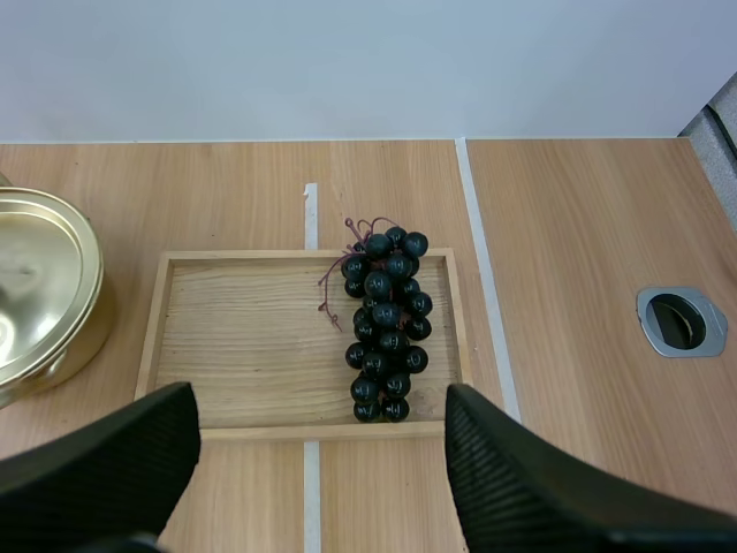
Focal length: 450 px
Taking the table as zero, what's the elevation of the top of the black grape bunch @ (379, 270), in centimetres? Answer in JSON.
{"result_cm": 7.5}
